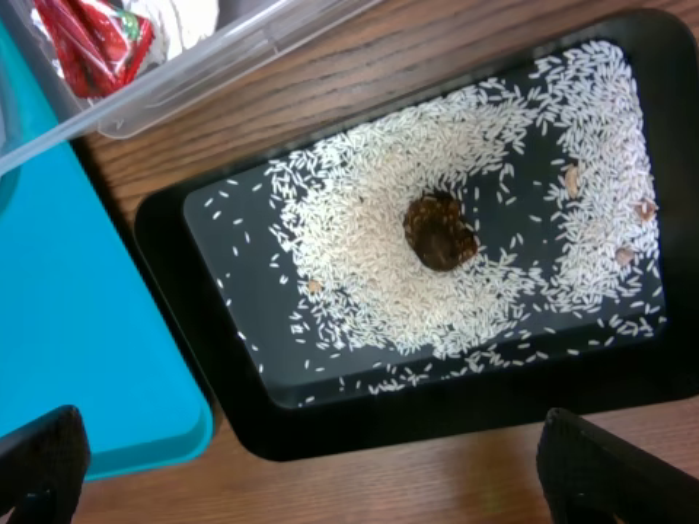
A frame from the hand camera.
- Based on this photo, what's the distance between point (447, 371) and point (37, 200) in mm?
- Approx. 292 mm
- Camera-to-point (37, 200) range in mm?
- Approx. 297 mm
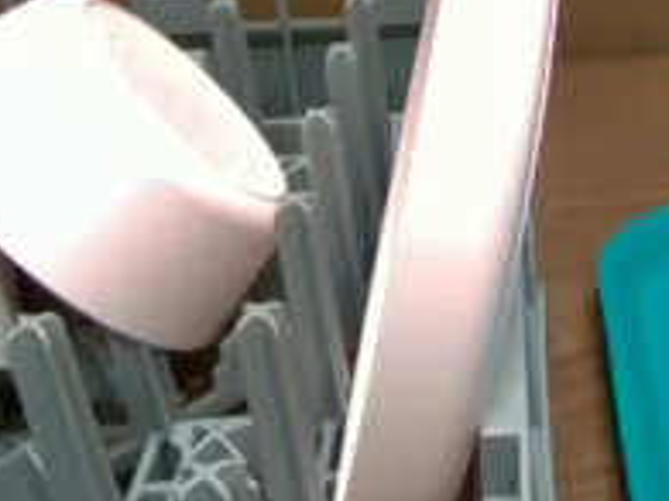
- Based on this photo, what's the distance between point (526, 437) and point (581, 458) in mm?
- Approx. 146 mm
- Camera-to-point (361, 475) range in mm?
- Approx. 208 mm
